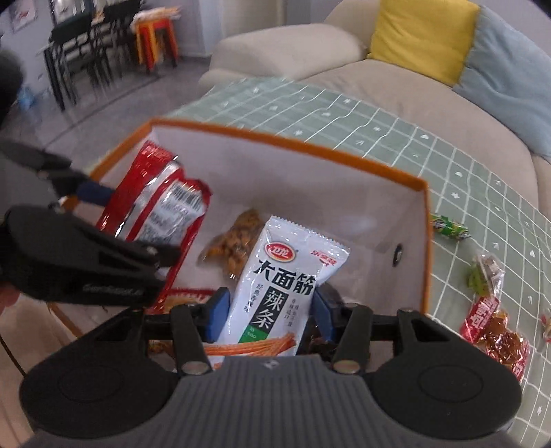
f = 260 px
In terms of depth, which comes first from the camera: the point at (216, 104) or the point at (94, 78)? The point at (216, 104)
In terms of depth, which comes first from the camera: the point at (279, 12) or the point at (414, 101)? The point at (414, 101)
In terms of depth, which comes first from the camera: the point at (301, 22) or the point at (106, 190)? The point at (106, 190)
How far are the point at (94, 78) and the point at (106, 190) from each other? 301.7 cm
